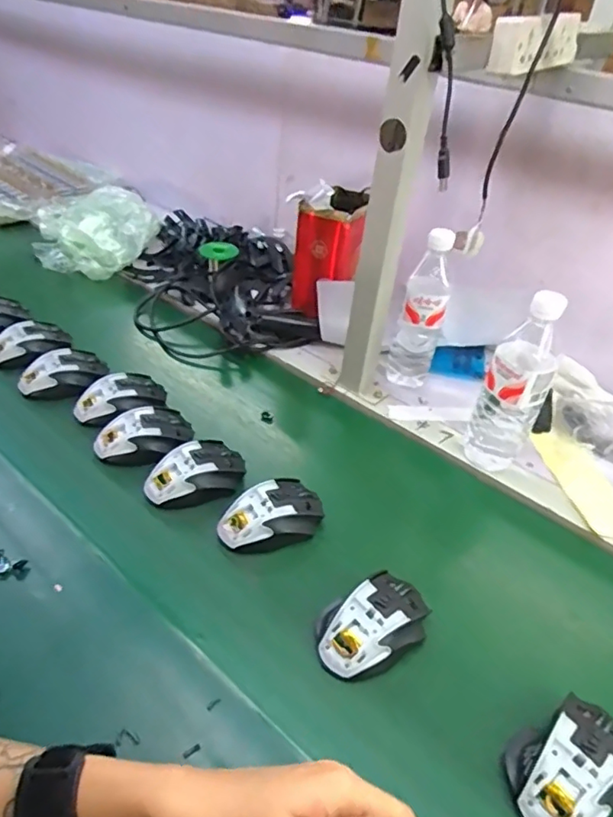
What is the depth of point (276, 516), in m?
0.595
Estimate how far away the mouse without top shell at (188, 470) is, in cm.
65.9
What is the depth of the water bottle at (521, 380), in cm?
66.1
